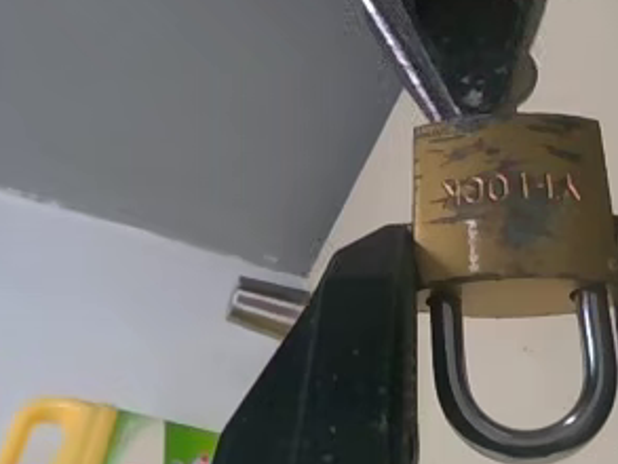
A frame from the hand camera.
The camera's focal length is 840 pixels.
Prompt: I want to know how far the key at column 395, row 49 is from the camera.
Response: approx. 114mm

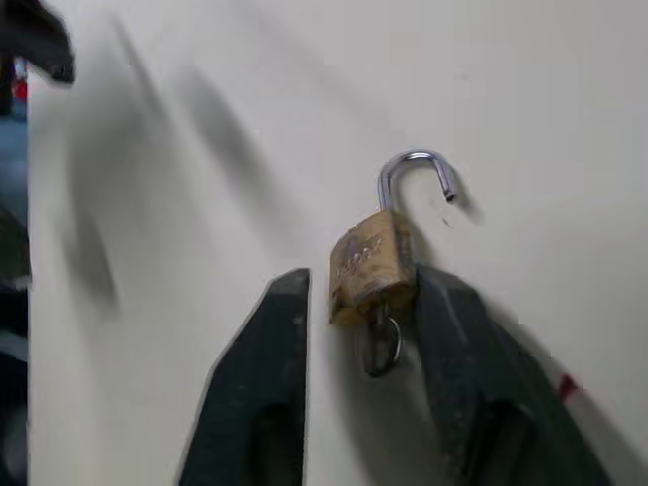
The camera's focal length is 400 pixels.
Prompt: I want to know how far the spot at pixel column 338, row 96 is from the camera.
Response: approx. 143mm

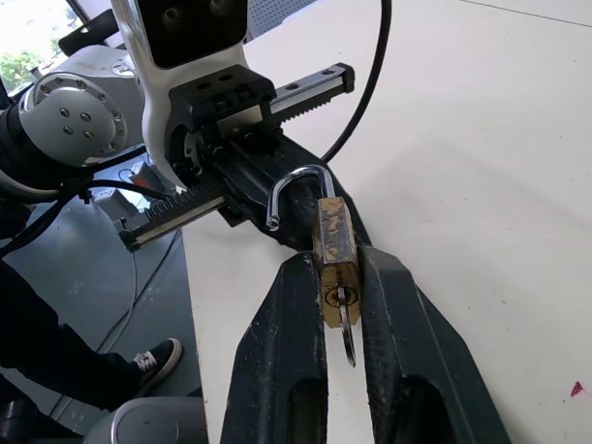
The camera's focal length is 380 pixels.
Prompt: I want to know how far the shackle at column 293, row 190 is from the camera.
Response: approx. 131mm

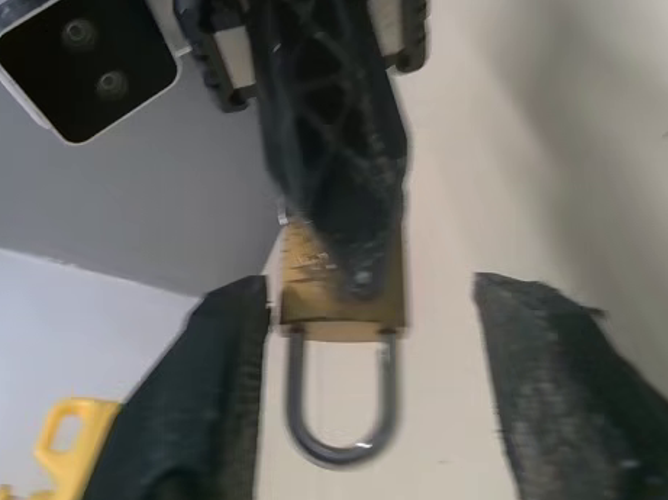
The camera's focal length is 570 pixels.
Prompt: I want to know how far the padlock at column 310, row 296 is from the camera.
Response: approx. 99mm

